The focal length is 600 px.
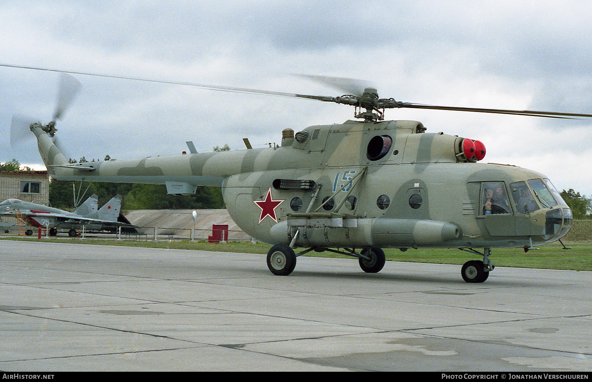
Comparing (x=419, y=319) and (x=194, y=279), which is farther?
(x=194, y=279)

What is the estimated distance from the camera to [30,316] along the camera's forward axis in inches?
319

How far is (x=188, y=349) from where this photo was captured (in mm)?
6156

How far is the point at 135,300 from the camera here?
1021cm

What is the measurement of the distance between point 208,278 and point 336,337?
8541 millimetres

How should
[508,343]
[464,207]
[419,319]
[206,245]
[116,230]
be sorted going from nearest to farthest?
1. [508,343]
2. [419,319]
3. [464,207]
4. [206,245]
5. [116,230]

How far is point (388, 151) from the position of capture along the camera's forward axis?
16031mm

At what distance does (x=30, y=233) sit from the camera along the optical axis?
52.9m

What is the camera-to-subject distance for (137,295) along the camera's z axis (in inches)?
431

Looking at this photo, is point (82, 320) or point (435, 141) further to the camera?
point (435, 141)

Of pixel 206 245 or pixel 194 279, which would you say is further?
pixel 206 245

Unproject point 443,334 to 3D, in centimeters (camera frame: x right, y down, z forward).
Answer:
(182, 178, 744)

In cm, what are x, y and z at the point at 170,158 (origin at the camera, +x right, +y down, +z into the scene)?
(-419, -107, 2002)

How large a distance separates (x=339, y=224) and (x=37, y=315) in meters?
8.74

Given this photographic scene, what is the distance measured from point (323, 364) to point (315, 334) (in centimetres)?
162

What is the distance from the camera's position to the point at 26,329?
7121mm

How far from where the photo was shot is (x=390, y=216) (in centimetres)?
1537

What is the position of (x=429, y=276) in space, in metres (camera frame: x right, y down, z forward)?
(3.84, 2.45, 17.25)

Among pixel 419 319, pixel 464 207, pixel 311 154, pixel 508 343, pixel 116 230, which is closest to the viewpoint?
pixel 508 343

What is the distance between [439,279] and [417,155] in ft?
11.2

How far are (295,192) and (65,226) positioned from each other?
4386 cm

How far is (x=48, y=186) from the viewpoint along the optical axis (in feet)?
232

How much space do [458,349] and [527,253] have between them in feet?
93.6
